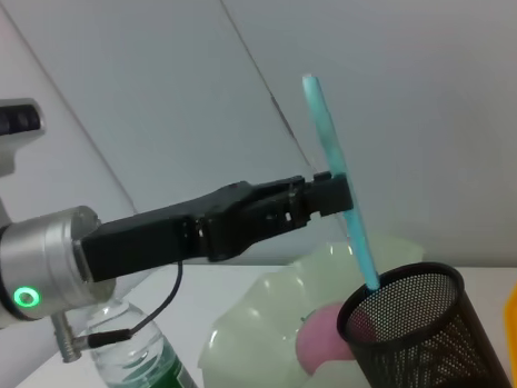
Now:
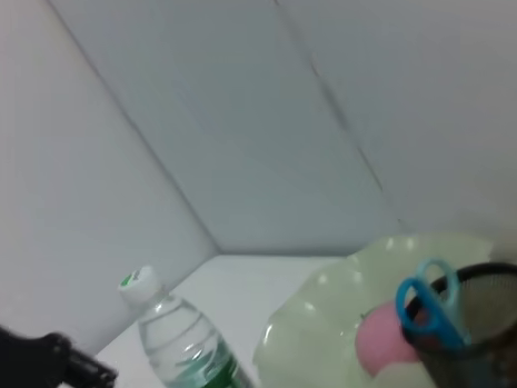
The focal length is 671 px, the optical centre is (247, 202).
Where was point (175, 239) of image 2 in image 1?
hidden
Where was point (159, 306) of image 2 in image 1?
[107, 309]
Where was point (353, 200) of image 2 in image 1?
hidden
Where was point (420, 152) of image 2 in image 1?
[359, 162]
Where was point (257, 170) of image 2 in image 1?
[204, 180]
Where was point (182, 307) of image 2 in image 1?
[130, 311]
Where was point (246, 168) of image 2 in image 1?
[193, 178]
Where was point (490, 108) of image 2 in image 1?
[423, 120]
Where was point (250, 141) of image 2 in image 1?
[198, 151]
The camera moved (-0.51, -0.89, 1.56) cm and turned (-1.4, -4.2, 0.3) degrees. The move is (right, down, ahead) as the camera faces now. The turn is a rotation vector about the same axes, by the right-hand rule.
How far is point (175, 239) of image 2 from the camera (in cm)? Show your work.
Same point in image 1: hidden, so can't triangulate
Estimated depth ~ 102.9 cm
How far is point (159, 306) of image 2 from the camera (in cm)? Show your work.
Same point in image 1: (107, 309)
Lens distortion: small
Corrected for the turn = (107, 309) rotated by (1.4, 4.2, -0.3) degrees = (159, 292)
Disparity in y = 292 - 306 = -14 px
Pixels from centre = 292 - 202 = 90 px
Depth = (focal length * move down - pixels from centre * move ahead) / disparity = (671 * (-0.89) - 90 * 1.56) / (-14) = (-597.19 - 140.4) / (-14) = -737.59 / (-14) = 52.7 cm
